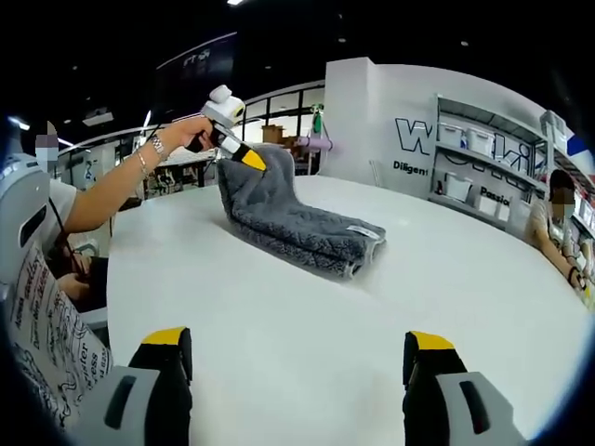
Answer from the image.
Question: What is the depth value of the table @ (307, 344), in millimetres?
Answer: around 145 millimetres

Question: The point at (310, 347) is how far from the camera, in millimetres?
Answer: around 141 millimetres

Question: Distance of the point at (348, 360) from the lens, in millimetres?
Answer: around 129 millimetres

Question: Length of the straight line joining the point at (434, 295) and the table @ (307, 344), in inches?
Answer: around 6.9 inches

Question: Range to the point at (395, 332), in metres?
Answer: around 0.154 metres

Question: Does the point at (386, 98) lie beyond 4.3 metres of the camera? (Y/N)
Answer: N

